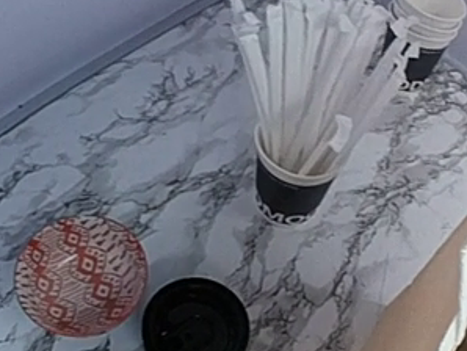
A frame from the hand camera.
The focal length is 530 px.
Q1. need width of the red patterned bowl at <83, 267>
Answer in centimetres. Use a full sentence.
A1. Width-wise, the red patterned bowl at <83, 267> comes in at 11.8 centimetres.

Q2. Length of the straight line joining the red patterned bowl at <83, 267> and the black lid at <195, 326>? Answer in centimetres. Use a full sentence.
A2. The straight-line distance between the red patterned bowl at <83, 267> and the black lid at <195, 326> is 12.6 centimetres.

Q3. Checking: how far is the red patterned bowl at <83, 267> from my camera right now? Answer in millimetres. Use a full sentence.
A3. In this image, the depth of the red patterned bowl at <83, 267> is roughly 501 millimetres.

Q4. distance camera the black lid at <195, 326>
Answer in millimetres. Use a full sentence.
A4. The black lid at <195, 326> lies at roughly 447 millimetres from the camera.

